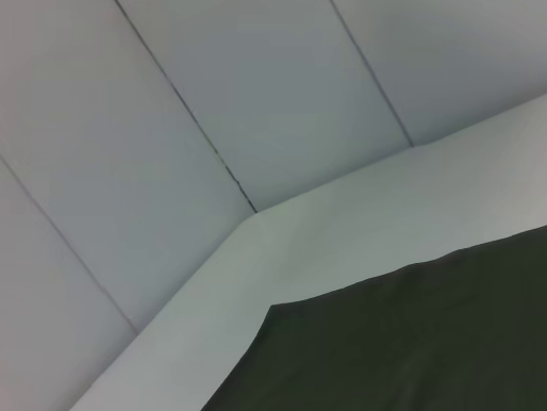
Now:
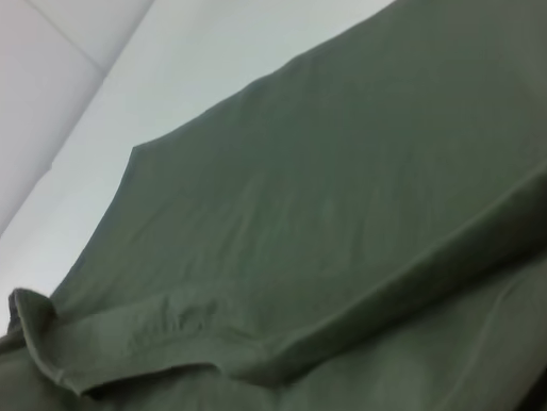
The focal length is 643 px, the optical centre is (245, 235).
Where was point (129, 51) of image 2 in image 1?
[165, 316]
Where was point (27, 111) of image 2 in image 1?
[41, 366]
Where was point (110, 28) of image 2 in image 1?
[152, 286]
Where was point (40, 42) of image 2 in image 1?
[77, 294]
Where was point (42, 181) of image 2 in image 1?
out of view
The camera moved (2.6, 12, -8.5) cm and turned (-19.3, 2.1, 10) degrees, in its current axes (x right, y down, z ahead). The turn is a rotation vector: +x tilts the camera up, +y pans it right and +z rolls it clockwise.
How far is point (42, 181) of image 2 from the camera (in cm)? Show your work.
In image 1: out of view, so can't triangulate
Estimated depth ≈ 99.4 cm
